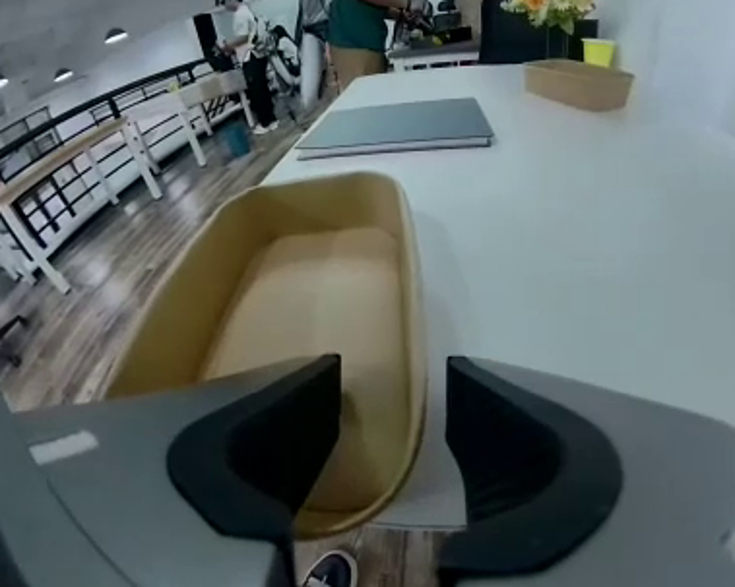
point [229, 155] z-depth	101.6in
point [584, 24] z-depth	13.6in
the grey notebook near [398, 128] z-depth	11.7in
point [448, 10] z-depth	116.0in
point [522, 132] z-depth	10.4in
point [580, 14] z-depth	11.6in
